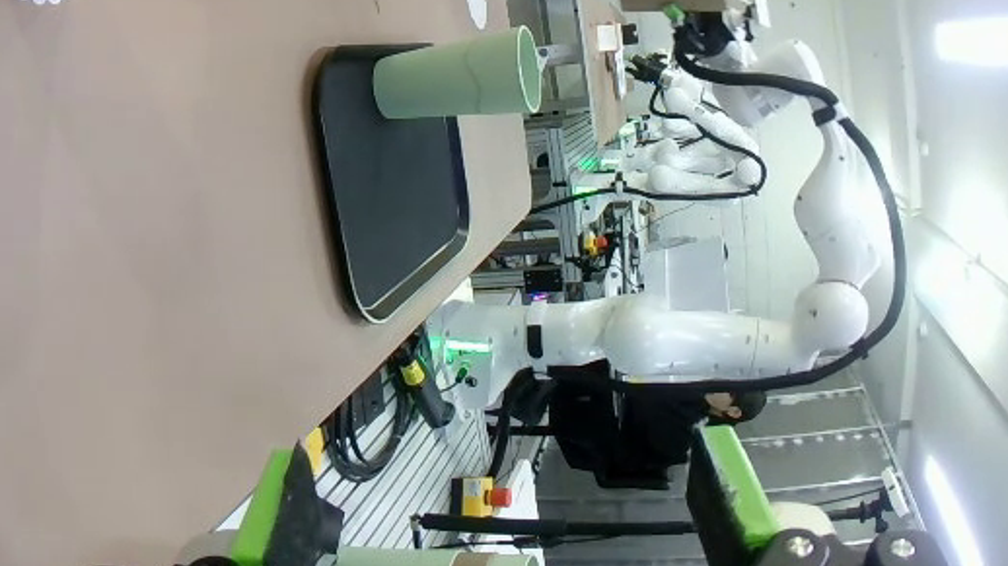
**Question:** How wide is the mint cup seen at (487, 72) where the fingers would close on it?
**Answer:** About 70 mm across.

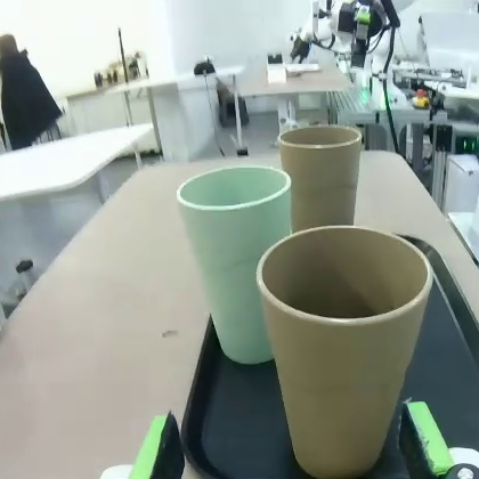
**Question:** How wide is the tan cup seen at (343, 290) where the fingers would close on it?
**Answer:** About 73 mm across.

